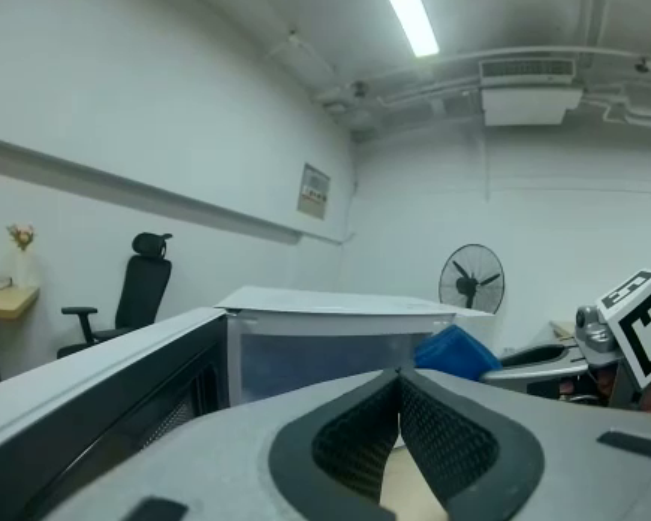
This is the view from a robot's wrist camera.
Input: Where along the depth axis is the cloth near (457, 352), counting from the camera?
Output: Around 6.9 inches
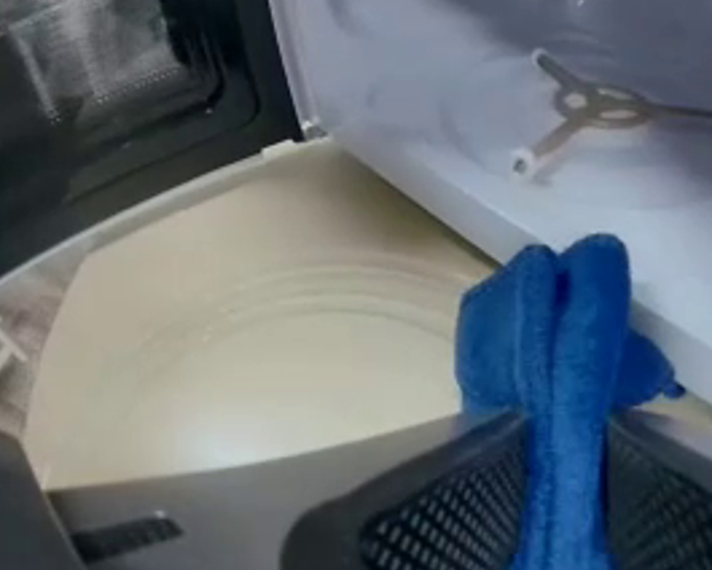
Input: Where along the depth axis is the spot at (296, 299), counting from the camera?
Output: Around 8.5 inches
